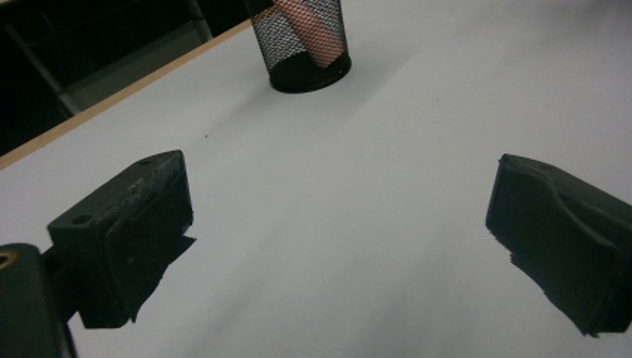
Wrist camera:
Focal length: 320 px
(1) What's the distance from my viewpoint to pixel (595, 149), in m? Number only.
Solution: 0.177
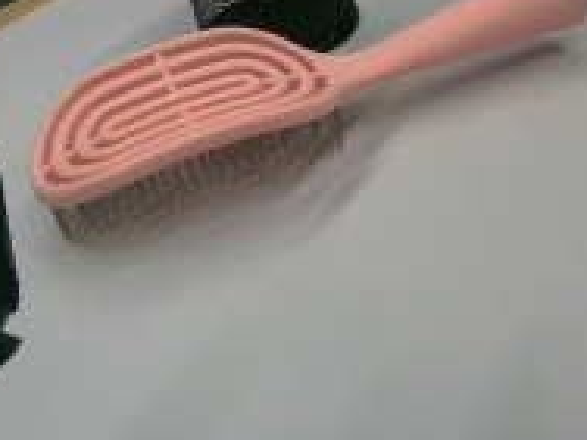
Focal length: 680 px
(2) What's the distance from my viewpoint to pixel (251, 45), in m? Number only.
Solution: 0.273
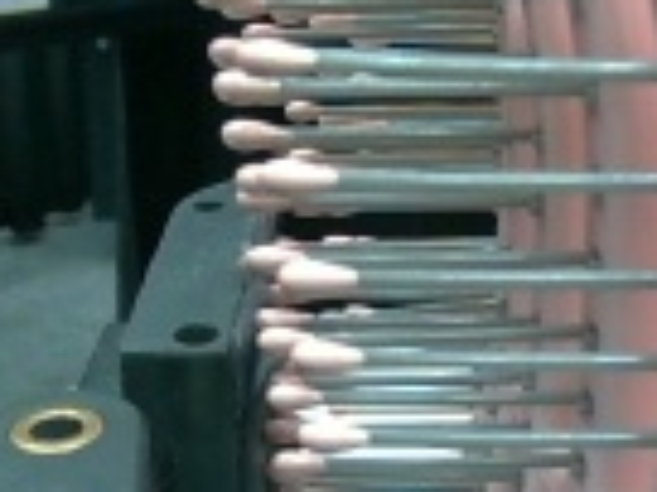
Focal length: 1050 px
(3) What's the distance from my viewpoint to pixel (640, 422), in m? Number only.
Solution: 0.078
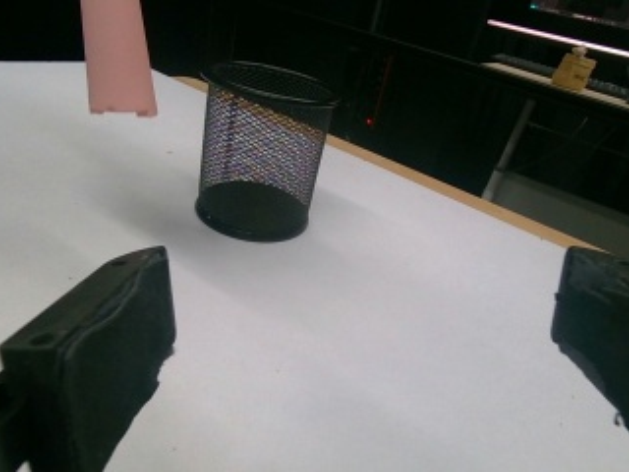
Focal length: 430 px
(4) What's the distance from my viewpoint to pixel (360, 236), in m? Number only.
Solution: 0.330
